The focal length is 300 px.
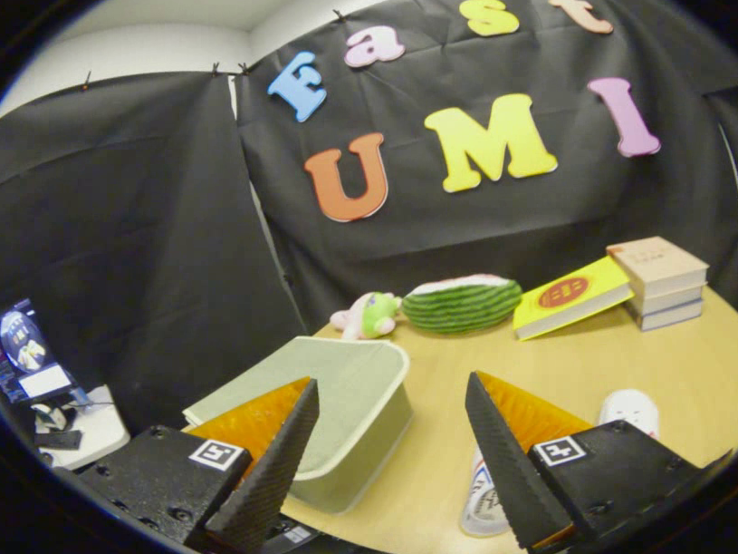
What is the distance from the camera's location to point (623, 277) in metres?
0.440

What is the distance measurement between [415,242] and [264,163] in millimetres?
763

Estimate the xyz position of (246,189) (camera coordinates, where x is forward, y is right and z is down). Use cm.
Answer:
(119.0, -55.0, -44.1)

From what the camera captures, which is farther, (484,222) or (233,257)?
(233,257)

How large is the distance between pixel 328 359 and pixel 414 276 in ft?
1.979

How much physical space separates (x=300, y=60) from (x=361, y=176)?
765 mm

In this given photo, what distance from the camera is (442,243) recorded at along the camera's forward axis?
0.920 meters

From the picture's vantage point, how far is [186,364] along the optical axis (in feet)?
3.027

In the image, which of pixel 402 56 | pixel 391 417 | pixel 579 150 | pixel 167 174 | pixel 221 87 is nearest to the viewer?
pixel 391 417

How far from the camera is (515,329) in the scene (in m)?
0.569

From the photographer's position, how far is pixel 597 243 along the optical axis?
69.3cm

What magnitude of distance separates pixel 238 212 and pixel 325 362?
965 mm

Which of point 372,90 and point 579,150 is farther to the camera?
point 372,90

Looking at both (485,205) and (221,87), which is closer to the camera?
(485,205)

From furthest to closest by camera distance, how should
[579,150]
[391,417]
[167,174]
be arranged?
[167,174] → [579,150] → [391,417]

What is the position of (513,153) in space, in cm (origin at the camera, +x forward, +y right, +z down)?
(74.2, 42.9, -42.5)

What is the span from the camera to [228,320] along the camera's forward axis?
1072 millimetres

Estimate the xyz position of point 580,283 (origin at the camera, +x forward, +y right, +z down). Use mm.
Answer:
(542, 471, 20)

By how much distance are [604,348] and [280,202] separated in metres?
1.220

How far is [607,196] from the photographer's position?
63.7 centimetres

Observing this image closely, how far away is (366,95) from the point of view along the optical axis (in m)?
0.895

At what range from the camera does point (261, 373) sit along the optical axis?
1.432ft

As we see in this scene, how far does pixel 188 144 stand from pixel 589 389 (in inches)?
60.68
